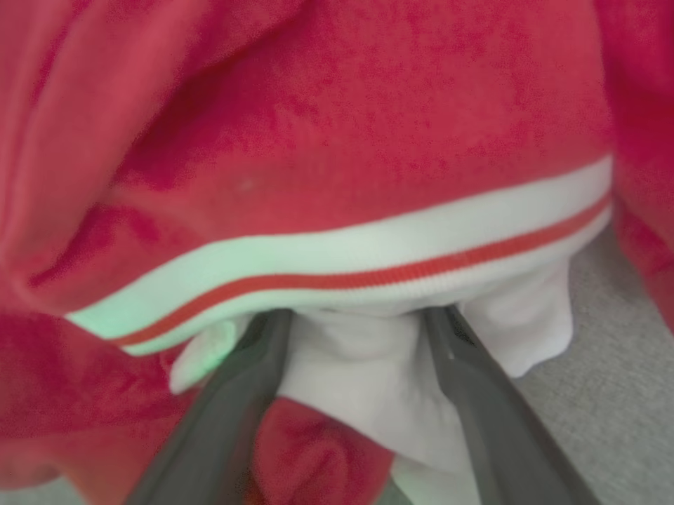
front-most of the surface at 623,275, the surface at 514,409 ... the surface at 514,409
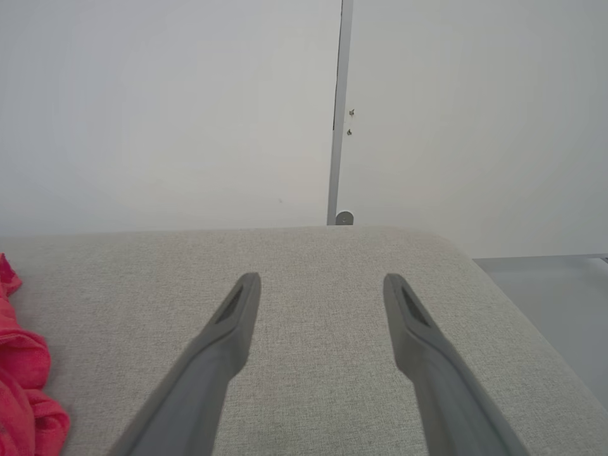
front-most of the surface at 401,155, the surface at 216,115 ... the surface at 216,115
